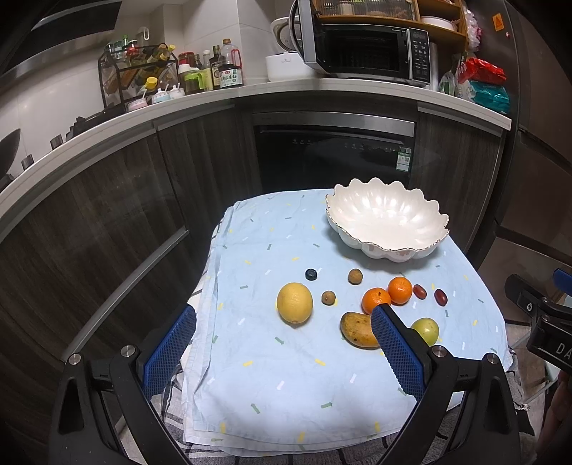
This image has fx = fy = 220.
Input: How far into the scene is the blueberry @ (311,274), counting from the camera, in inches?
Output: ~15.1 inches
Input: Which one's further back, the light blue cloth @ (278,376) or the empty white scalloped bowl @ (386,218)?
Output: the empty white scalloped bowl
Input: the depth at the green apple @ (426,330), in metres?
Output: ~0.238 metres
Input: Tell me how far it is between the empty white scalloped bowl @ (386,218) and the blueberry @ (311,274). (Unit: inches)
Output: ~10.5 inches
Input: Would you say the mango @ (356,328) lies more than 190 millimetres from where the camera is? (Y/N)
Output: Y
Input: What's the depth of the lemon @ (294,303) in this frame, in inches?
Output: ~11.7 inches
